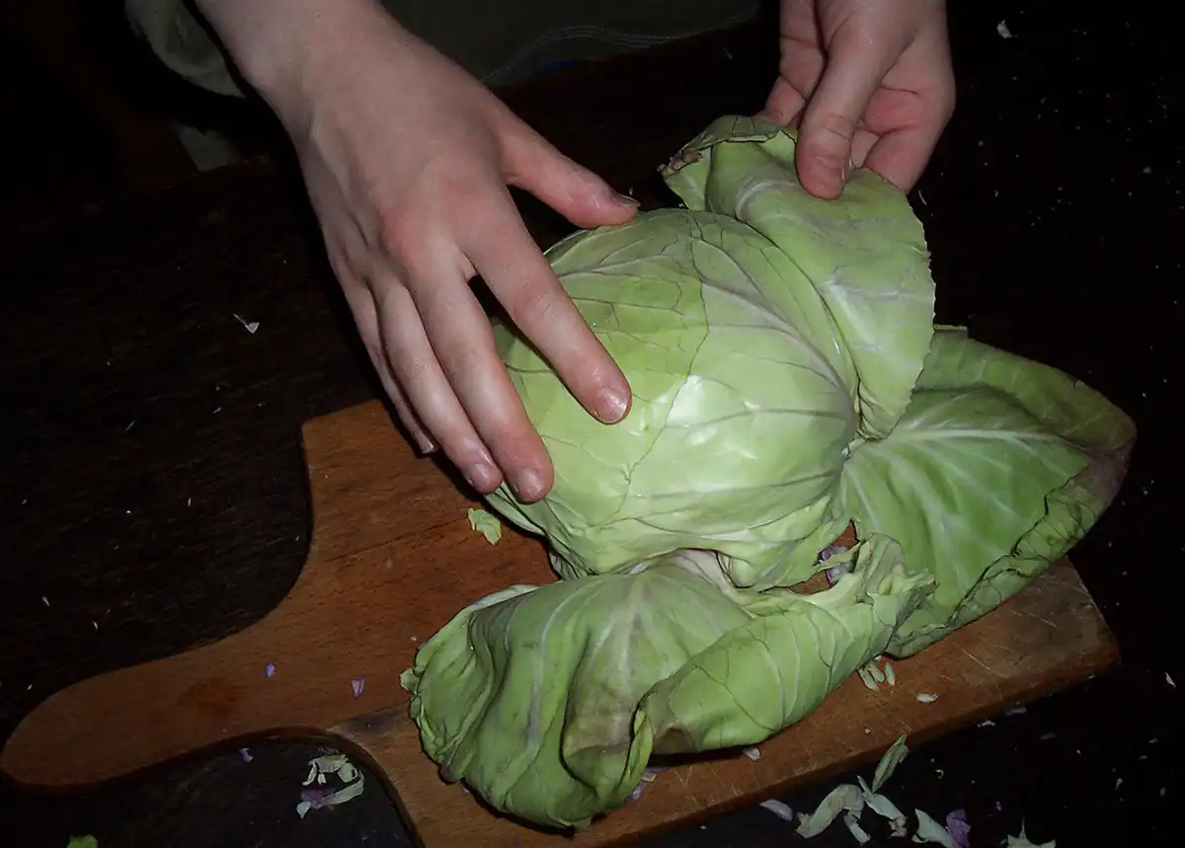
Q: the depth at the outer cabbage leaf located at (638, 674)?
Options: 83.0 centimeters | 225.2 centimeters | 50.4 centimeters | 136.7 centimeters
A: 50.4 centimeters
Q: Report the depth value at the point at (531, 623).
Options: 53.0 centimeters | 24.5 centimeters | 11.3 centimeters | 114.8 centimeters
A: 53.0 centimeters
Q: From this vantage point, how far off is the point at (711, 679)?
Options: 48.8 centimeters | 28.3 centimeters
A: 48.8 centimeters
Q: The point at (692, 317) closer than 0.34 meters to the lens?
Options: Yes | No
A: No
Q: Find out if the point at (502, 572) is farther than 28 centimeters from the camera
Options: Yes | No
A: Yes
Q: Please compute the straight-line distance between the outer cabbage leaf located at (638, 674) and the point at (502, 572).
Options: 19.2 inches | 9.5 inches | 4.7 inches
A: 4.7 inches
